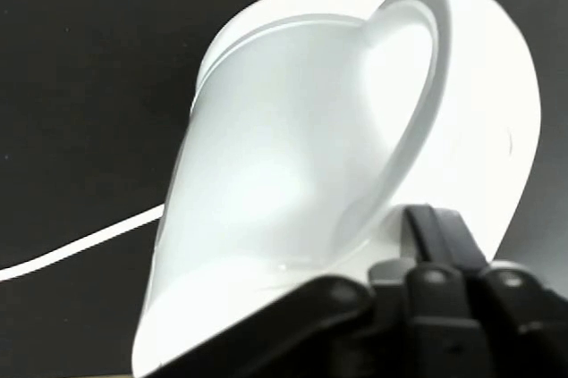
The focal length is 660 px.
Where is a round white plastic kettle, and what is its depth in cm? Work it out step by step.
Pixel: (368, 105)
Edges: (168, 199), (534, 73)
Span in the image = √((534 - 168)² + (199 - 73)²) = 387 px
True span ≈ 13.1 cm
Depth = focal length × true span / span in the image = 660 × 13.1 / 387 = 22.3 cm
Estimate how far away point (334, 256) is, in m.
0.179
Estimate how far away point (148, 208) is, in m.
0.411
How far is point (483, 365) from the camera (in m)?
0.094
